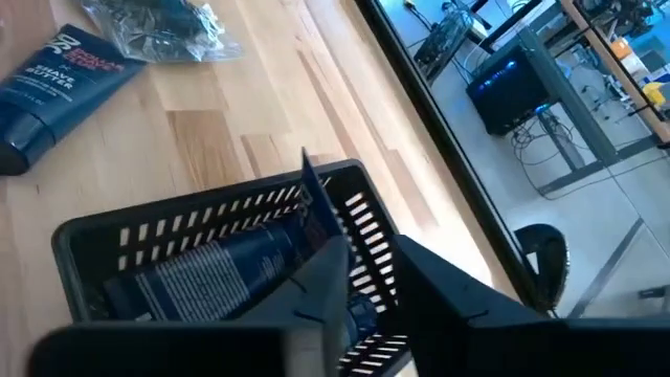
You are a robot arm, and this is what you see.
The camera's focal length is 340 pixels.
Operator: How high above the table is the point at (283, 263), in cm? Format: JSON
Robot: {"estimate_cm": 2.5}
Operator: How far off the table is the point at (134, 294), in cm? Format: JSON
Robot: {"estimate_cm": 2.5}
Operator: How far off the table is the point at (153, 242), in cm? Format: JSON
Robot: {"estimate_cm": 3.8}
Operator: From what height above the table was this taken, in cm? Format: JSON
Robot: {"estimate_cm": 19.3}
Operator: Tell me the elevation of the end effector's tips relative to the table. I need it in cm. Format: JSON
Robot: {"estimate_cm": 11.4}
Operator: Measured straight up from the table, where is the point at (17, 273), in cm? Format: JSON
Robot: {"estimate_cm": 0.0}
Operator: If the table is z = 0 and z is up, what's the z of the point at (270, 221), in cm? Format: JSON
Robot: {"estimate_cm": 2.6}
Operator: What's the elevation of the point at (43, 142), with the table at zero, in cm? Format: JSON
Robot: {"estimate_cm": 2.0}
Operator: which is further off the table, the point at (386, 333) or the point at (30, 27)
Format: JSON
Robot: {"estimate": "point at (386, 333)"}
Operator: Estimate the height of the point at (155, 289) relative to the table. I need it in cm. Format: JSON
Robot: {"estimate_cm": 2.4}
